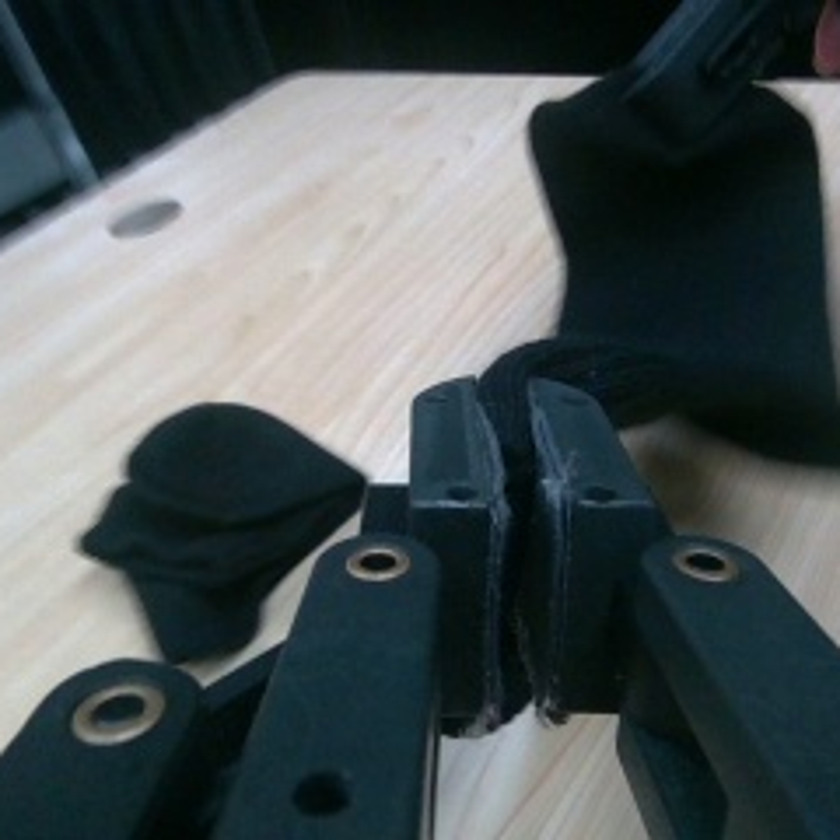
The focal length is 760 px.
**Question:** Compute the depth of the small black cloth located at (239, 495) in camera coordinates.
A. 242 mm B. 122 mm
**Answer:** A. 242 mm

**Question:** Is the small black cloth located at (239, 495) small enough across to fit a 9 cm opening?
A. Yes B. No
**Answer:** A. Yes

